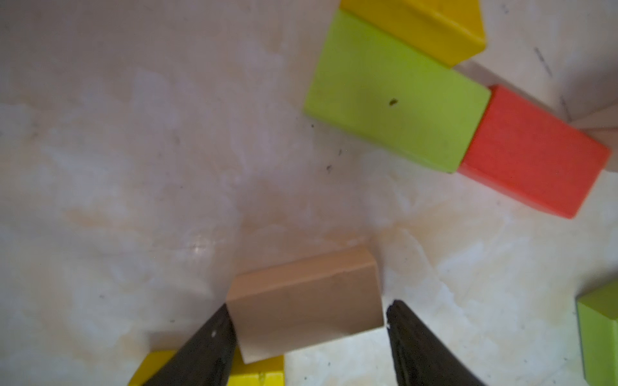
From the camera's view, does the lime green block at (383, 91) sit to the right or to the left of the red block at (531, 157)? left
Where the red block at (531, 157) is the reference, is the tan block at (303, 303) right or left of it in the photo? left
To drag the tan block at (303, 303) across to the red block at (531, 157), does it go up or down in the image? up
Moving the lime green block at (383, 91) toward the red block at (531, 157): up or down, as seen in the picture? down
